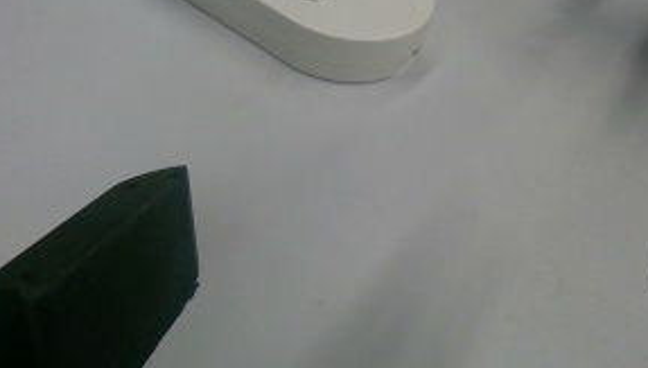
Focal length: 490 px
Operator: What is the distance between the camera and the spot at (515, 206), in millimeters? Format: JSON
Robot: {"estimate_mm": 229}
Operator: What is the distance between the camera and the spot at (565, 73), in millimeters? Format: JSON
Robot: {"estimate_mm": 291}
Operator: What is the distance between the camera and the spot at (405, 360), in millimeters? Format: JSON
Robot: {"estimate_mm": 184}
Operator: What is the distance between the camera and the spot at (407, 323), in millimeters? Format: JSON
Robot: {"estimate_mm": 192}
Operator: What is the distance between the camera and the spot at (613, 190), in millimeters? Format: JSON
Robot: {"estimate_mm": 242}
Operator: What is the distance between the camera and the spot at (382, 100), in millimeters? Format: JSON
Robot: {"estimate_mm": 258}
